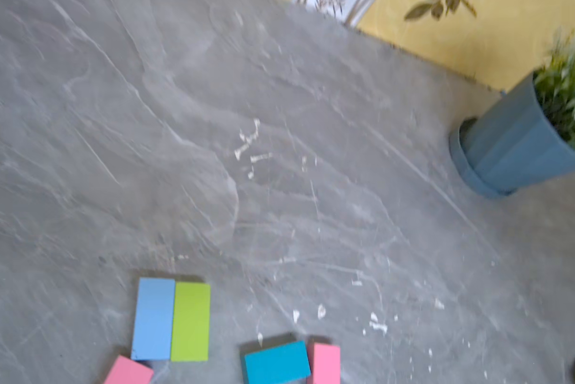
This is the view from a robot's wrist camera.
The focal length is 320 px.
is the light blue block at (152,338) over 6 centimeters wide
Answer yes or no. No.
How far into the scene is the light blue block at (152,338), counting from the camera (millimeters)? 253 millimeters.
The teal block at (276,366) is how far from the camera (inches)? 11.1 inches.
